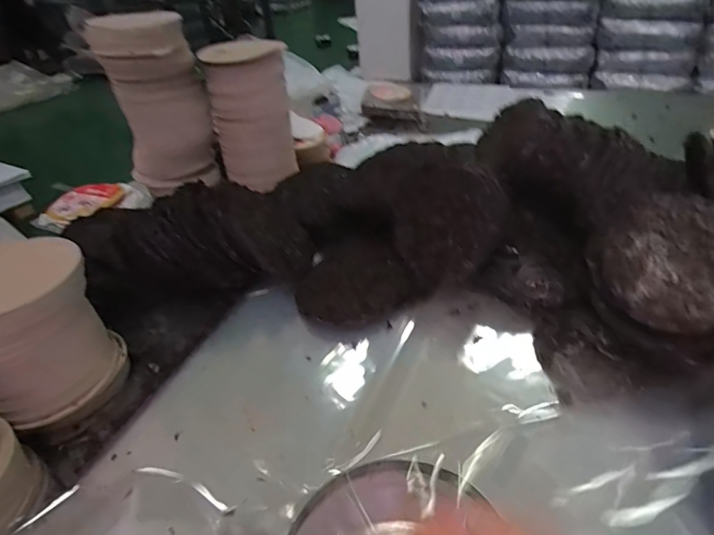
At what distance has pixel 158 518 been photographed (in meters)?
0.461

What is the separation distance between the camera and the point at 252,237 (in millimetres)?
739

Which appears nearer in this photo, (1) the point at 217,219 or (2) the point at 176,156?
(1) the point at 217,219

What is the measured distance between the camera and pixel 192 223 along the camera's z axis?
700 mm

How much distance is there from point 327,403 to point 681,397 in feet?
1.386

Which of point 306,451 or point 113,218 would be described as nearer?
point 306,451

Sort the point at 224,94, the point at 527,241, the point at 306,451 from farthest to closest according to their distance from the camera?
1. the point at 224,94
2. the point at 527,241
3. the point at 306,451

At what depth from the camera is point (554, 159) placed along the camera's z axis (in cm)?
68.6

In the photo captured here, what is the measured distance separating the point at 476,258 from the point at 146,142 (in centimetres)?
66.2

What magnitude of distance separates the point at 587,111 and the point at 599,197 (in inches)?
36.10

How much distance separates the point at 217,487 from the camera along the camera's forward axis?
0.492 meters

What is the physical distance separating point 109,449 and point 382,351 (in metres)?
0.371

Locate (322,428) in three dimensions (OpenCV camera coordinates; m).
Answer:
(-0.042, 0.200, 0.540)

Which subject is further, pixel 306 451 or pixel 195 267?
pixel 195 267

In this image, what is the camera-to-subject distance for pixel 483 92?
4.958 ft

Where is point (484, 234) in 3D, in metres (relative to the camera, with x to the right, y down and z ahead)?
(0.194, -0.049, 0.656)

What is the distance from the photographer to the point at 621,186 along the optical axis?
0.667 metres

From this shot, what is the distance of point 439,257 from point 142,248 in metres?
0.467

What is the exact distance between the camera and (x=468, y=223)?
0.671 metres

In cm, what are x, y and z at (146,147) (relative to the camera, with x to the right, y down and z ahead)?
(-40.7, -23.2, 87.7)

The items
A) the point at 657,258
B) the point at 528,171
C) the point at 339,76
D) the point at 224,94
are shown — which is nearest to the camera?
the point at 657,258

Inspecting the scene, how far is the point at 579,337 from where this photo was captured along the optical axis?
609mm

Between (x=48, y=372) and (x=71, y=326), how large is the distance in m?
0.063
